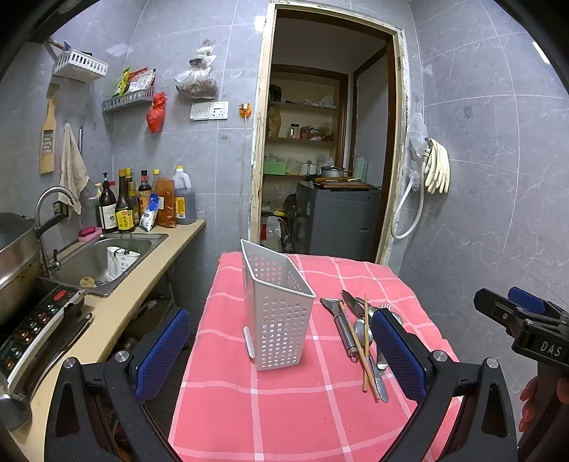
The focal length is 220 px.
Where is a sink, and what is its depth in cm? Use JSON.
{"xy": [103, 259], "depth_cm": 67.3}
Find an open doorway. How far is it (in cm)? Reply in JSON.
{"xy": [320, 160], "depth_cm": 215.8}
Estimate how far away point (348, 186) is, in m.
1.40
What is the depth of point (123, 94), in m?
0.60
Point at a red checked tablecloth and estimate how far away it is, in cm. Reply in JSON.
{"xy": [284, 397], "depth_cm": 24.7}
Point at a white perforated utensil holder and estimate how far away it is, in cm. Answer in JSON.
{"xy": [275, 307], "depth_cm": 24.6}
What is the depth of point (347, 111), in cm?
183.7
